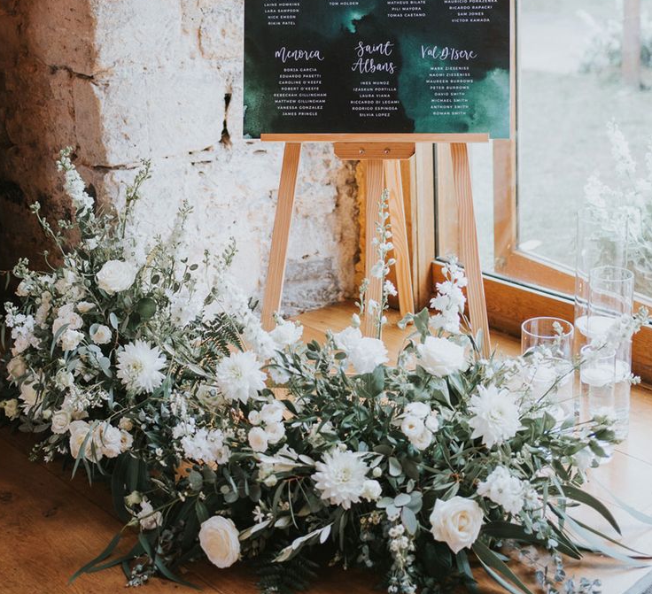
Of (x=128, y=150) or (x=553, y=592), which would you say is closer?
(x=553, y=592)

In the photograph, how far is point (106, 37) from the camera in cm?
279

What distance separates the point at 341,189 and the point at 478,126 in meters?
0.96

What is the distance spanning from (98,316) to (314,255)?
4.42 ft

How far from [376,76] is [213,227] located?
843mm

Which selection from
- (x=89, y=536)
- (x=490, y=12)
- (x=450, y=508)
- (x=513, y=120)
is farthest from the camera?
(x=513, y=120)

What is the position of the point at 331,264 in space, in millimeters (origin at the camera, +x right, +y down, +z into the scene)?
(22, -124, 3547)

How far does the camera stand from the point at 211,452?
75.4 inches

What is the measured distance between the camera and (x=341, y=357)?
195 cm

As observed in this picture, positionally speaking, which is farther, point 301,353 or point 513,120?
point 513,120

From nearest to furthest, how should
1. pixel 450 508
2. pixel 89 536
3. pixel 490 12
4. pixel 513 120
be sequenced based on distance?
pixel 450 508 → pixel 89 536 → pixel 490 12 → pixel 513 120

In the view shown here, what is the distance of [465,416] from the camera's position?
1917mm

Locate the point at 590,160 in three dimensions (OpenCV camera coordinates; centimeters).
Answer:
(82, -42, 292)

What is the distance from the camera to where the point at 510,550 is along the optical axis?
1998 mm

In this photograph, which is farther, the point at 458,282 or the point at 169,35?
the point at 169,35

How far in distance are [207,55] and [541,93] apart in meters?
1.07

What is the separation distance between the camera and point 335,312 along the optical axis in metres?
3.51

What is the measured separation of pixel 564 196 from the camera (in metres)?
3.02

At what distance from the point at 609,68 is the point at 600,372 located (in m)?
0.99

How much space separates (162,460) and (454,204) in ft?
5.64

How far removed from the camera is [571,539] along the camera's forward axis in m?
2.01

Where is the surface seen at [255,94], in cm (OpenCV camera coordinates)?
(-20, -58, 268)

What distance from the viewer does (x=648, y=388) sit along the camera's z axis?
2827 millimetres
